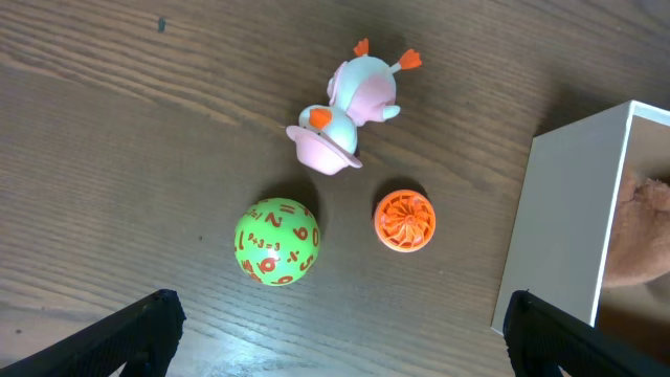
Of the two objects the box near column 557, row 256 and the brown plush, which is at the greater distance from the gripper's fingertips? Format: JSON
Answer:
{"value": "brown plush"}
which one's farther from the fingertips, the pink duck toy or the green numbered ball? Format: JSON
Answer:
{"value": "pink duck toy"}
